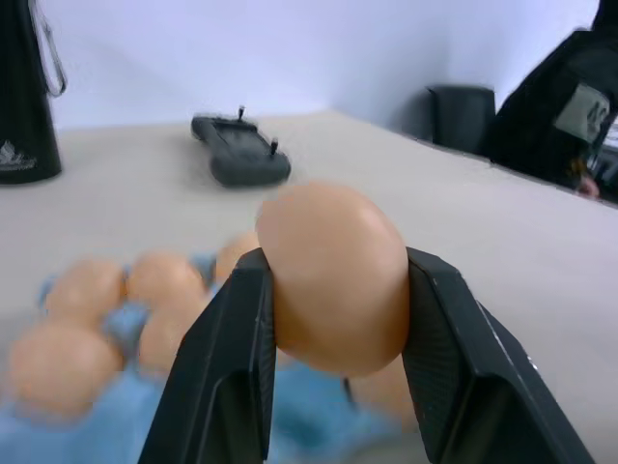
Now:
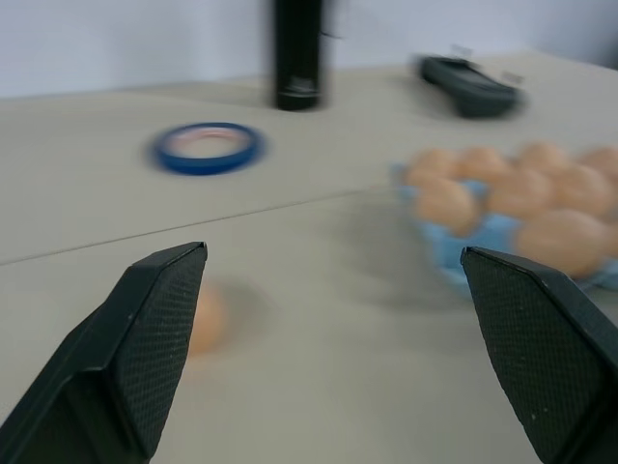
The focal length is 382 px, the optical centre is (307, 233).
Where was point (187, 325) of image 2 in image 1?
on the gripper
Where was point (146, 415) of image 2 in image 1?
on the gripper
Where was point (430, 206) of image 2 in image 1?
[13, 372]
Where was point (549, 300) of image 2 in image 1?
on the gripper
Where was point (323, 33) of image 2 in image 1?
[34, 88]
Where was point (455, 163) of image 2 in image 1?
[116, 278]
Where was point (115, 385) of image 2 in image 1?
on the gripper
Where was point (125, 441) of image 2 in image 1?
on the gripper
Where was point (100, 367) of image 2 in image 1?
on the gripper
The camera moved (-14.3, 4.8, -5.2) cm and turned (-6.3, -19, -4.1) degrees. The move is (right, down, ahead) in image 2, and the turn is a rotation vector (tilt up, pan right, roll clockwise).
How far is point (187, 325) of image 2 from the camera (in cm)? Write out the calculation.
Match in image 1: it moves with the camera, so can't triangulate
Estimated depth: about 8.7 cm
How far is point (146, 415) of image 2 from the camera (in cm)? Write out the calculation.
Match in image 1: it moves with the camera, so can't triangulate
Estimated depth: about 6.6 cm
